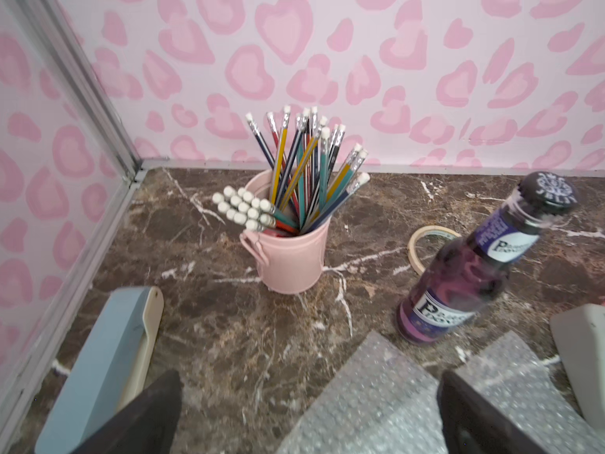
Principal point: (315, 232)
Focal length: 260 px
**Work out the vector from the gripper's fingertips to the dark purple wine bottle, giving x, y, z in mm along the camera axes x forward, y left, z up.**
(99, -115, 20)

